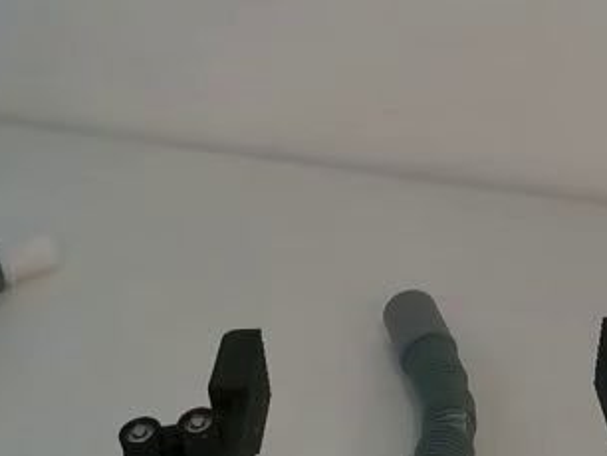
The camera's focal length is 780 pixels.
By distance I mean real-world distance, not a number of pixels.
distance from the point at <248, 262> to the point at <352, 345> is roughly 0.09 metres
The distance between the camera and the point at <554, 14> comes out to 0.40 metres.
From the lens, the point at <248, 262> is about 0.43 metres away.
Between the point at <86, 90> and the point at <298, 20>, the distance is 0.18 metres.
